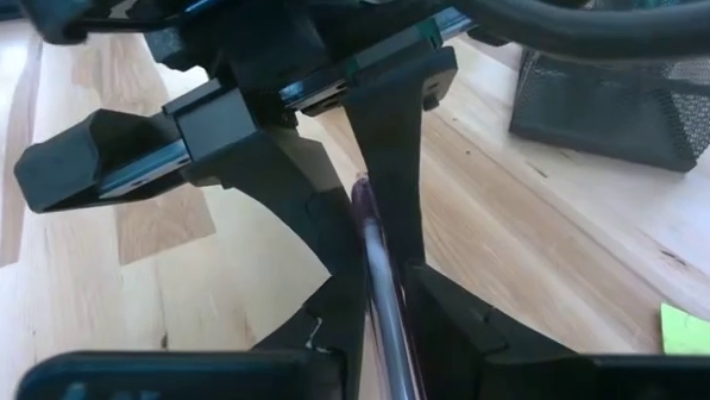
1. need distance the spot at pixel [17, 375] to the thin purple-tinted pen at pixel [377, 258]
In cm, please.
It's about 14.9 cm.
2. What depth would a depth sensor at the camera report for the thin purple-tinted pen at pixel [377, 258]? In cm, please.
Around 11.4 cm.
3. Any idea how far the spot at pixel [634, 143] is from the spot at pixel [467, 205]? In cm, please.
approx 11.4 cm
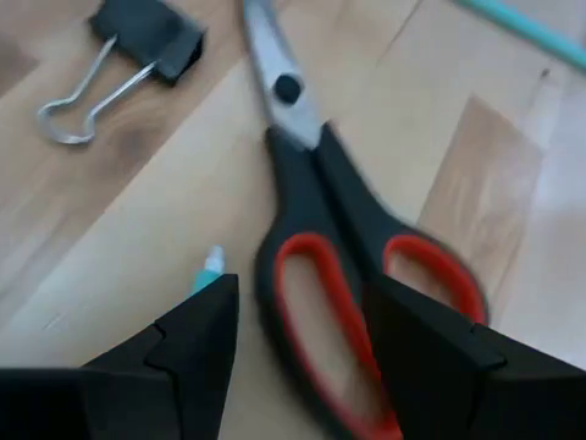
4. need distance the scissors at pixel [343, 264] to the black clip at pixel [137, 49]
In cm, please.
It's about 8.9 cm.
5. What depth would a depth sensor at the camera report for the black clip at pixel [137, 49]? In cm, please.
Around 11.5 cm.
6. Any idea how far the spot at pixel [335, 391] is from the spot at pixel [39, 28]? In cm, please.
approx 13.4 cm
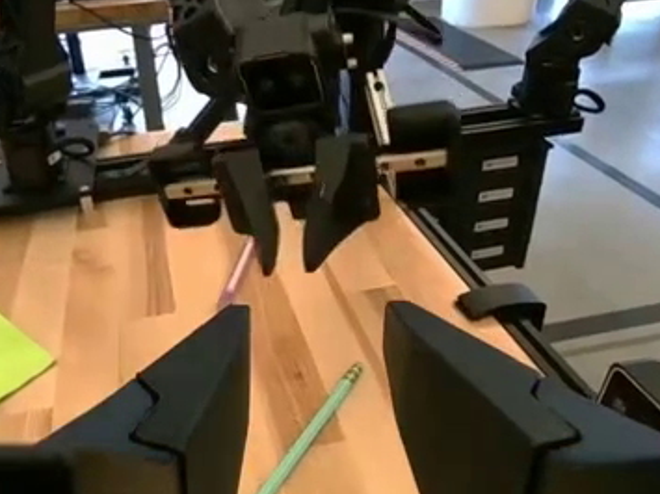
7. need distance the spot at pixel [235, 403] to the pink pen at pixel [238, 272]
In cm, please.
It's about 43.0 cm.
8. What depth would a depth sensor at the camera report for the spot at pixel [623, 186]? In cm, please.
Around 268.9 cm.
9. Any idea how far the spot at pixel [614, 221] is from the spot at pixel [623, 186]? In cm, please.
approx 33.0 cm
